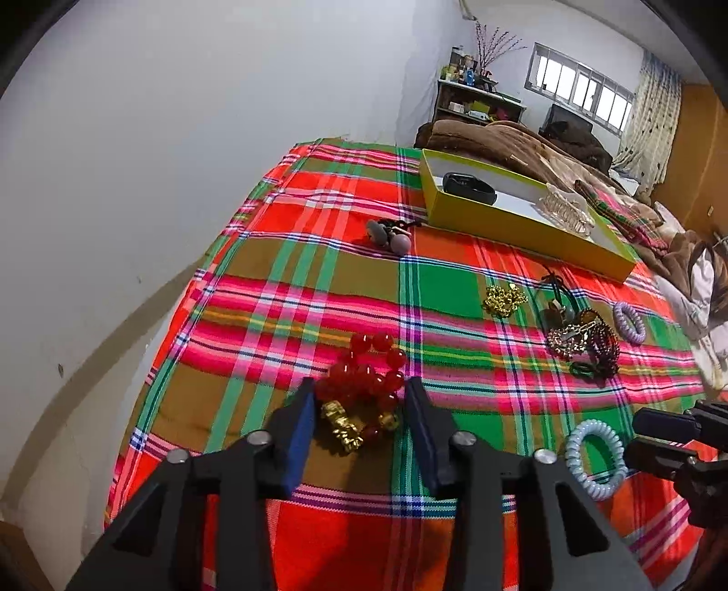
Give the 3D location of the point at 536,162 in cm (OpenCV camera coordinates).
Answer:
(45.3, -38.7, 53.7)

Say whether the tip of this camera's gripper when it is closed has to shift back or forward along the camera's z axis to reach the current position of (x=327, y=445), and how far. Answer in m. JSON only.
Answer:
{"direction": "back", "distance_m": 0.021}

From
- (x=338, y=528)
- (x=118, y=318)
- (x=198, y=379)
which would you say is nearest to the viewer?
(x=338, y=528)

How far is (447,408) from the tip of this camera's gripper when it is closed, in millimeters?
45

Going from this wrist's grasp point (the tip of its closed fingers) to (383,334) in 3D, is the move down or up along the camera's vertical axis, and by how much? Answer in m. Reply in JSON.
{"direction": "up", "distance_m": 0.023}

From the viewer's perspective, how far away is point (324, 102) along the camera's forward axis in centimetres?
90.1

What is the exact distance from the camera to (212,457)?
0.067m

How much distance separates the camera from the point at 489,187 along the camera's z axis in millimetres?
286

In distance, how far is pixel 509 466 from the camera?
0.065 metres

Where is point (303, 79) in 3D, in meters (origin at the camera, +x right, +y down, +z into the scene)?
(-0.204, -0.847, 0.741)

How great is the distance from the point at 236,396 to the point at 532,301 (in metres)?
0.207

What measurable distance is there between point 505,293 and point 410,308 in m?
0.078

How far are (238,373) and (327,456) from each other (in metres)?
0.059

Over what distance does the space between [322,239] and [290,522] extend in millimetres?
179

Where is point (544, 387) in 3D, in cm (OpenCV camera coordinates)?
(11.0, 4.5, 13.7)

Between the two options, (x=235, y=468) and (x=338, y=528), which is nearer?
(x=235, y=468)

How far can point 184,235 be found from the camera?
70.5cm

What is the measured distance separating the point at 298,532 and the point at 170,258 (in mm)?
855

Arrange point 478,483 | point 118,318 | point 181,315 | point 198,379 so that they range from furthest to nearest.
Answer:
point 118,318 > point 181,315 > point 198,379 > point 478,483

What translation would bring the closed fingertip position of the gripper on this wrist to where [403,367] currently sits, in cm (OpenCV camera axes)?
(2.3, -0.7, 1.0)

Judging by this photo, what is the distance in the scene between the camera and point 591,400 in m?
0.130

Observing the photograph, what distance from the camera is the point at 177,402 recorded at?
11.1 centimetres

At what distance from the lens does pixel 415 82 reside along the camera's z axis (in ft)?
4.486

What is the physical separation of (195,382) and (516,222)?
0.868 ft

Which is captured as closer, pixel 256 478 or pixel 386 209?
pixel 256 478

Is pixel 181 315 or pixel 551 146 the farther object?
pixel 551 146

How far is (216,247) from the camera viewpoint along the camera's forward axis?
18.7 centimetres
